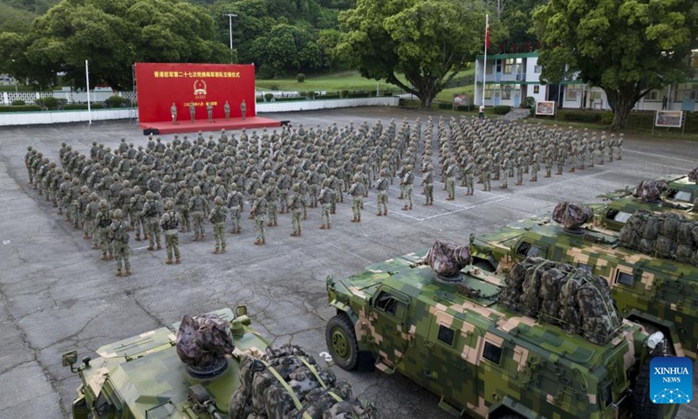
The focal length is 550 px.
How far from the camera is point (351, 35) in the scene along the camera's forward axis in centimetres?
4438

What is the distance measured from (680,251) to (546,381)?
13.9 feet

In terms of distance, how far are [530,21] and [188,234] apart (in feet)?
163

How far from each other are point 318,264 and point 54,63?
1283 inches

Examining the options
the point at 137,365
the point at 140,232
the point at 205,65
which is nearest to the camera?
the point at 137,365

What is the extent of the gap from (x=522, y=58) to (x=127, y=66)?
104ft

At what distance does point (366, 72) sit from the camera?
47531 mm

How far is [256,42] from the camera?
6756 centimetres

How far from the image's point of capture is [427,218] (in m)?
16.2

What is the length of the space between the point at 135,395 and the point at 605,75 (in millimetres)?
31592

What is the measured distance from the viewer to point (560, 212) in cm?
1005

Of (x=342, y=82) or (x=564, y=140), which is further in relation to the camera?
(x=342, y=82)

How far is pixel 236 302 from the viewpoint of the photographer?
34.0 feet

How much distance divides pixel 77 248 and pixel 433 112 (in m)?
37.4

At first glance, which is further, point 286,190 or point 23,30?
point 23,30

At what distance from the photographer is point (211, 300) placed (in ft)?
34.3

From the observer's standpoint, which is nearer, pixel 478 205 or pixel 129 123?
pixel 478 205

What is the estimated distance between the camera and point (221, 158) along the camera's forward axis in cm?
2017

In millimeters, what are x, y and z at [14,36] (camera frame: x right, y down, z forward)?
(-22653, -11725, 36906)

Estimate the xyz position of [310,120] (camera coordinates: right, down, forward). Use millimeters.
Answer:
(-2891, -6594, 40594)

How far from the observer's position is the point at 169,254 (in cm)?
1252

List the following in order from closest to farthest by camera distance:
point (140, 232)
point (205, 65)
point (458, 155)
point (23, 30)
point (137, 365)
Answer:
point (137, 365), point (140, 232), point (458, 155), point (205, 65), point (23, 30)

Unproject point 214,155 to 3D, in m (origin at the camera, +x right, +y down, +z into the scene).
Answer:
(-4.94, -1.97, 19.97)
